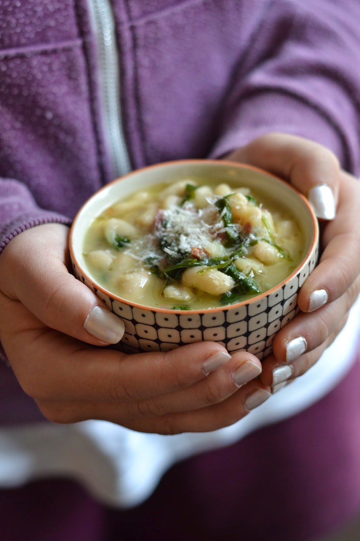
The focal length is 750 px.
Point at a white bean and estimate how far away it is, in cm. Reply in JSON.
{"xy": [207, 280], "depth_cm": 35.0}
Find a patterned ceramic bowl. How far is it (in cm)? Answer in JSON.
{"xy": [206, 322], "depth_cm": 33.3}
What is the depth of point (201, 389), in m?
0.358
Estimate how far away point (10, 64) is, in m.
0.415
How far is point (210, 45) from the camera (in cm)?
48.3
